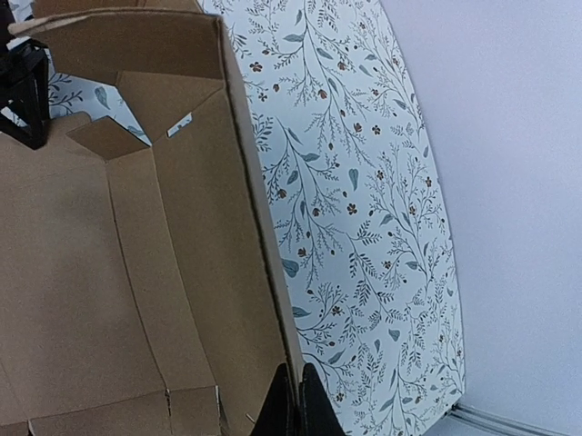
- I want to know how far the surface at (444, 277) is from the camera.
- 52.9 centimetres, roughly.
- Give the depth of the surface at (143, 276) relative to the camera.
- Depth: 27.3 centimetres.
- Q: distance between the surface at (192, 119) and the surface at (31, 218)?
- Looks like 21.2 centimetres.
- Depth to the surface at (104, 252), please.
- Roughly 25.9 centimetres.
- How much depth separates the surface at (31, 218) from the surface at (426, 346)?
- Roughly 26.9 centimetres farther from the camera.
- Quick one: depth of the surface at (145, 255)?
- 27.4 centimetres, roughly.
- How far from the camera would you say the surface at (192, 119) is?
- It's 17.4 centimetres away.
